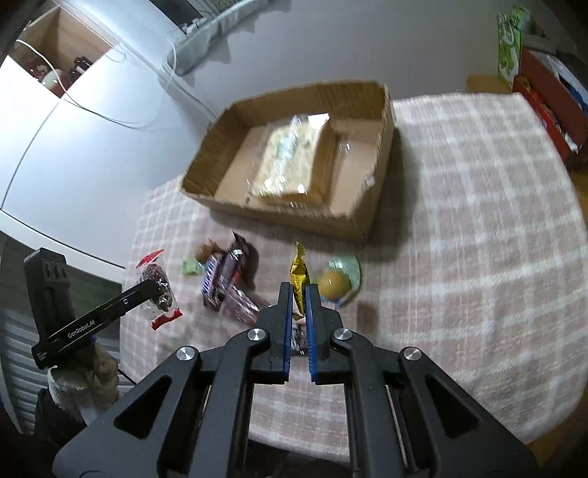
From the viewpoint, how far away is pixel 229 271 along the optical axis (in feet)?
0.777

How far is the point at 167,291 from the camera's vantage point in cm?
20.7

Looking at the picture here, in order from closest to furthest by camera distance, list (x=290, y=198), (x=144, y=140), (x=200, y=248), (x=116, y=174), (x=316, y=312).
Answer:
(x=316, y=312) → (x=290, y=198) → (x=200, y=248) → (x=116, y=174) → (x=144, y=140)

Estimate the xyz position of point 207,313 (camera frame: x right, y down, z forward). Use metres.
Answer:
(-0.114, 0.105, 0.266)

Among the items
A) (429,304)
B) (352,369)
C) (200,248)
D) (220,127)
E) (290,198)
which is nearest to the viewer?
(352,369)

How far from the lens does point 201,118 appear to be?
2.440 feet

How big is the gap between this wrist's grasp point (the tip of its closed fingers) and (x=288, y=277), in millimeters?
105

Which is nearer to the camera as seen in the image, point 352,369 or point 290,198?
point 352,369

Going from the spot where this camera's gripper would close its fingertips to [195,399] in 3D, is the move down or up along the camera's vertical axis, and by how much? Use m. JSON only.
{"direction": "down", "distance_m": 0.017}

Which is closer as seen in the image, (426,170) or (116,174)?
(426,170)

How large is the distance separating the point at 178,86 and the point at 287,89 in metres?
0.638

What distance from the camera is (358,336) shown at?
0.076 metres

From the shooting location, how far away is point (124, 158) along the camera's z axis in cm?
46.4

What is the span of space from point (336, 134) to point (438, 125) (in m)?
0.130

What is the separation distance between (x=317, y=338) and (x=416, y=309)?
0.425 feet

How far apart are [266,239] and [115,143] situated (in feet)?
1.787

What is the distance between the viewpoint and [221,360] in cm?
6.3

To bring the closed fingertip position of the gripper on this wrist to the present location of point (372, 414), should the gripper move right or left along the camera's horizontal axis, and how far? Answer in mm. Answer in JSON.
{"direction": "right", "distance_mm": 19}

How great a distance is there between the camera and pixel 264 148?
0.324 metres

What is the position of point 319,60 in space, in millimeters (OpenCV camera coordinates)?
(73, -520, 536)

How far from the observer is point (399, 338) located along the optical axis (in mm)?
160

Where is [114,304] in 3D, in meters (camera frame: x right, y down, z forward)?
(-0.170, 0.068, 0.155)

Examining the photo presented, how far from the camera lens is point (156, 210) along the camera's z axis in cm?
44.5

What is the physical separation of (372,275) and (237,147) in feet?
0.965

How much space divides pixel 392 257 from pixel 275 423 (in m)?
0.207

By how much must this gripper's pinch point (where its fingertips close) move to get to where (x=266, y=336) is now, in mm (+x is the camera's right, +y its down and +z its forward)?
(-12, 1, -53)

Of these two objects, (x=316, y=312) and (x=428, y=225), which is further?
(x=428, y=225)
